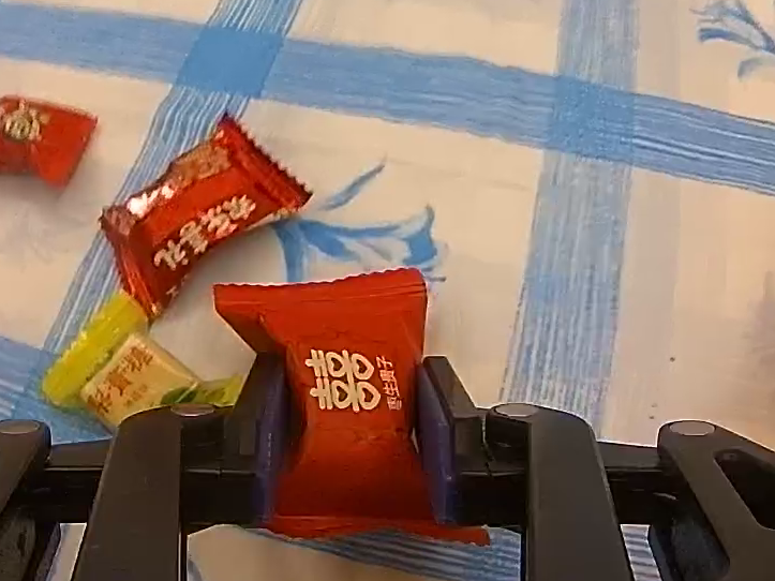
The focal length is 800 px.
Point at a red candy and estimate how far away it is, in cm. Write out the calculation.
Pixel: (224, 183)
Edges: (120, 274), (268, 156)
Size in pixels = √((268 - 120)² + (274 - 156)²) = 189 px
Physical size ≈ 5.0 cm
Distance = focal length · physical size / size in pixels = 800 · 5.0 / 189 = 21.2 cm
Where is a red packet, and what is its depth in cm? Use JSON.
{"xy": [21, 135], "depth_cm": 21.3}
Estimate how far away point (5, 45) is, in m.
0.260
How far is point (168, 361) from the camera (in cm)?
17.9
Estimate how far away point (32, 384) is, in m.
0.188
